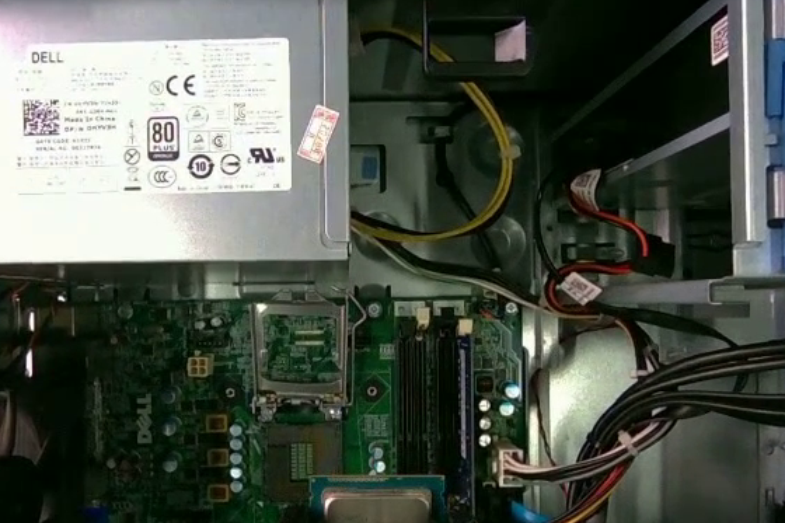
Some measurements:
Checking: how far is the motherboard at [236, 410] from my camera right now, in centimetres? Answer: 29.4
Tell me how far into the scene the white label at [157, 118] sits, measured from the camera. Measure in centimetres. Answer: 15.3
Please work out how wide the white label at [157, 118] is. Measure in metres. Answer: 0.042
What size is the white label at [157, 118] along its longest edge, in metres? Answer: 0.075
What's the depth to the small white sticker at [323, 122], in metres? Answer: 0.153
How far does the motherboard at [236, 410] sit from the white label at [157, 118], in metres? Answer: 0.177
